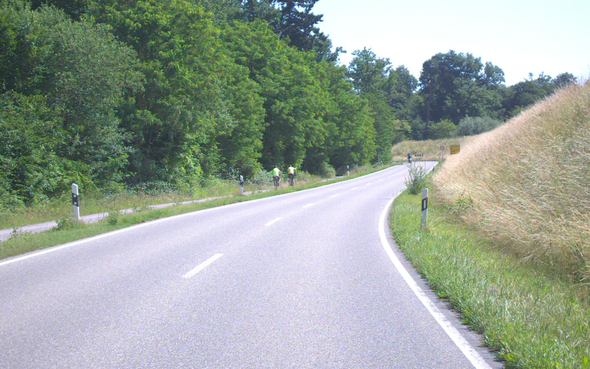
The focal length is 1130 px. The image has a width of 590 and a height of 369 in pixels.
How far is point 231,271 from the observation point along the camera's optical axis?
630 inches

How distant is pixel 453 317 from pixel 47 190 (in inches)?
1348

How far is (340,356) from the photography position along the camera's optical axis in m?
9.10

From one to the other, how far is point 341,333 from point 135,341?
1910 mm

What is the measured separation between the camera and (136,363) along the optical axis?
8809 millimetres

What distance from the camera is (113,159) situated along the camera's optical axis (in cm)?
5305

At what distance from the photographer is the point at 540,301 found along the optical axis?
11.4 m

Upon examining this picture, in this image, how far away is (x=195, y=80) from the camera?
187ft

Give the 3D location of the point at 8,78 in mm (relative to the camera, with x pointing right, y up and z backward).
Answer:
(-11666, 4276, -46076)

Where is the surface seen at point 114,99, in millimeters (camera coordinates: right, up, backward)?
(-8272, 3843, -51811)

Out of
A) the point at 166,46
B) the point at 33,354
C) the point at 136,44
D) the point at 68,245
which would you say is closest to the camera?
the point at 33,354

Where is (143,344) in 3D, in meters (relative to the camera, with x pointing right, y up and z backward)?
(-1.28, -1.34, -9.56)

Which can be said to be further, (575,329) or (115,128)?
(115,128)

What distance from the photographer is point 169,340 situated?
9.76m

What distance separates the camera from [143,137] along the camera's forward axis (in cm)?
5676

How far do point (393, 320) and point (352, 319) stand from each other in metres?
0.42

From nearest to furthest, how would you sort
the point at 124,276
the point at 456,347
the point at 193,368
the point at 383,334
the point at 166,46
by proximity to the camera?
the point at 193,368 → the point at 456,347 → the point at 383,334 → the point at 124,276 → the point at 166,46

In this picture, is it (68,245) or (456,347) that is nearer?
(456,347)

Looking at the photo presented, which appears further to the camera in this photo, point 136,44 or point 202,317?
point 136,44

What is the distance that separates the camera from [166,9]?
184ft

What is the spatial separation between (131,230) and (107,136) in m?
26.4

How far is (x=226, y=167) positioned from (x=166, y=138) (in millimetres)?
10970

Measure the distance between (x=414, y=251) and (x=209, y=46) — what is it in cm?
3917
